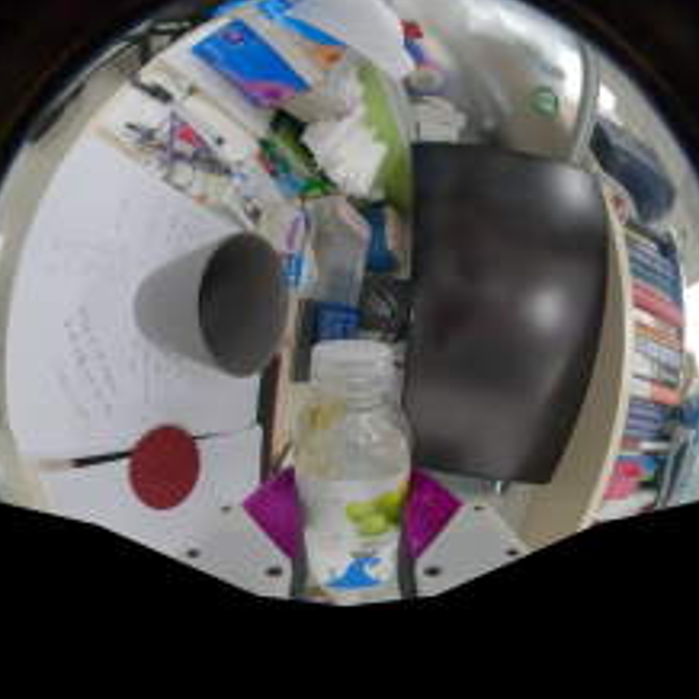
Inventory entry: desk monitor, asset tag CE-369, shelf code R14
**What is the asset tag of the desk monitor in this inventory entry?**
The desk monitor's asset tag is CE-369.

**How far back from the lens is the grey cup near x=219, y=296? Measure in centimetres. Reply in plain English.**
The estimated depth of the grey cup near x=219, y=296 from the camera is 20.5cm.

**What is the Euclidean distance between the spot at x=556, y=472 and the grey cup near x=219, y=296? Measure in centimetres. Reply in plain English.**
The Euclidean distance from the spot at x=556, y=472 to the grey cup near x=219, y=296 measures 58.2cm.

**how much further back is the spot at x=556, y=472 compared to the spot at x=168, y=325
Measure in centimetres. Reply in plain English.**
Depth-wise, the spot at x=556, y=472 exceeds the spot at x=168, y=325 by 23.7cm.

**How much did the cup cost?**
Can't tell from the photo.

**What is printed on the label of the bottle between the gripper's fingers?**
The label shows green fruit and a blue wave-like shape on a white background.

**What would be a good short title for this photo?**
Gripper at a cluttered desk

